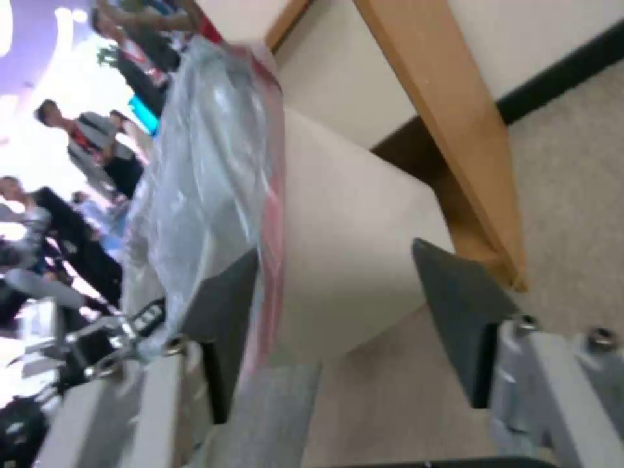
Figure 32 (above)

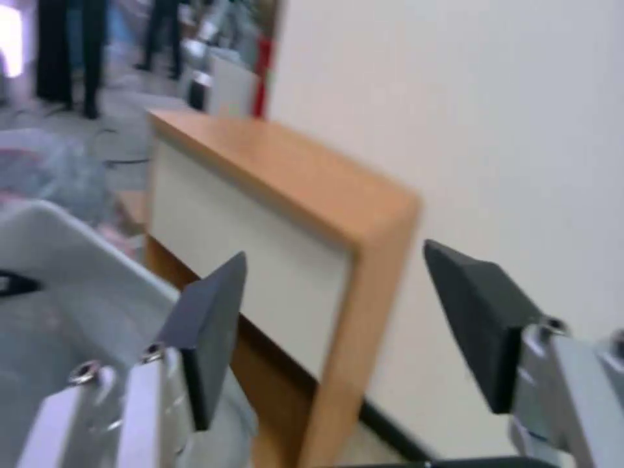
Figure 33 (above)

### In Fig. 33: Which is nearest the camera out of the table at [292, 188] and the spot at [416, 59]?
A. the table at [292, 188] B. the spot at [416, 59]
A

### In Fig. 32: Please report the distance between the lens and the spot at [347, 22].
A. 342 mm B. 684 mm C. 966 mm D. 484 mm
A

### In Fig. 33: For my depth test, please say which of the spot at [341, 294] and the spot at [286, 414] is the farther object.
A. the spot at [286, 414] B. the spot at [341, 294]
A

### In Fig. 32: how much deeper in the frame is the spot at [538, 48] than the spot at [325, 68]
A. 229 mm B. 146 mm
A

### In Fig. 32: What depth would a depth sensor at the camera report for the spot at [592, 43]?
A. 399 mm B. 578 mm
B

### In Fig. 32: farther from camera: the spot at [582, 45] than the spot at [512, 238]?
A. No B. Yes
B

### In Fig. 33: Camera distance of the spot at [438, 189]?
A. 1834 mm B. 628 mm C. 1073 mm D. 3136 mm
B

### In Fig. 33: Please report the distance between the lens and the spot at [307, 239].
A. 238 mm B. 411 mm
B

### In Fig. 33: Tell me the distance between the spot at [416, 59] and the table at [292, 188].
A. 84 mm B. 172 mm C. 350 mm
C

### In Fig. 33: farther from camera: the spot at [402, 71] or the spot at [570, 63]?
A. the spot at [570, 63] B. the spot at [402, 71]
B

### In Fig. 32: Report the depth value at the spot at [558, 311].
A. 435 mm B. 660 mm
A

